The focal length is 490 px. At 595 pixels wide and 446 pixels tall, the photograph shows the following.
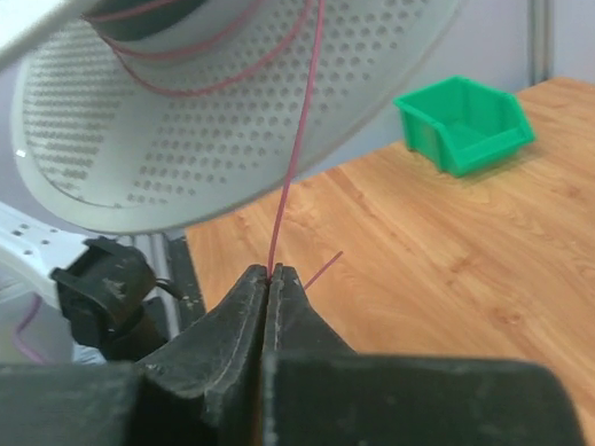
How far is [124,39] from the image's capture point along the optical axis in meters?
0.155

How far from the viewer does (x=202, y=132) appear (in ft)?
0.469

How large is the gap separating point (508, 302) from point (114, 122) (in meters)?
0.434

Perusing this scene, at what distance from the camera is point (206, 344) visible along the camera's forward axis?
8.5 cm

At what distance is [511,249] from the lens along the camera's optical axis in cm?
54.6

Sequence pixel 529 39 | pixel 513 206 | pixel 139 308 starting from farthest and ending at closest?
pixel 529 39 → pixel 513 206 → pixel 139 308

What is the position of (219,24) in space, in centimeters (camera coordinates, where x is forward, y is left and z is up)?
(14.7, 2.4, 6.0)

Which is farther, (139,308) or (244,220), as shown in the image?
(244,220)

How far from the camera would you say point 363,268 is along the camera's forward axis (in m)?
0.582

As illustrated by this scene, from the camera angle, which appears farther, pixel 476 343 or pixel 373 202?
pixel 373 202

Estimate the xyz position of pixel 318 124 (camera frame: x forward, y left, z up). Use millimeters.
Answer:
(124, -5, 25)

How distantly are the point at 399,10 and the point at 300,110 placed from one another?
3.5 cm

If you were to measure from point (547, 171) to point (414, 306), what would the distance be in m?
0.289

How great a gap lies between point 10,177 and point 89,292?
368 mm

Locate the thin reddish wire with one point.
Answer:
[299, 130]

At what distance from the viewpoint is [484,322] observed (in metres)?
0.472

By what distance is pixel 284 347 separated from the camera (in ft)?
0.266

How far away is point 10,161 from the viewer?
0.683 m

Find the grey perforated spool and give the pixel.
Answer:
(148, 164)
